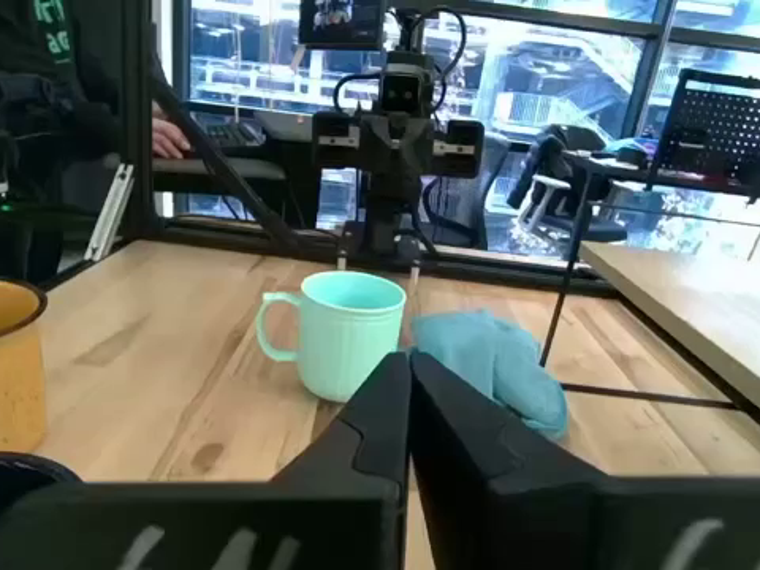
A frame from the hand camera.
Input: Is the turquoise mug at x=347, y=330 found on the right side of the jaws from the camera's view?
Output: no
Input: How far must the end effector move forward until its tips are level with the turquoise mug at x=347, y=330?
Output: 0.260 m forward.
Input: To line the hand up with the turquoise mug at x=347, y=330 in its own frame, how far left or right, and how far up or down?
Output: 0.025 m left, 0.113 m down.
